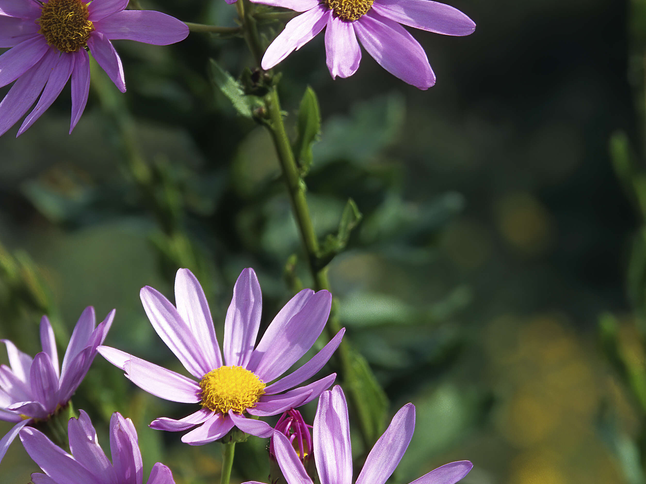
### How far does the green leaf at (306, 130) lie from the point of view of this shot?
9.7 in

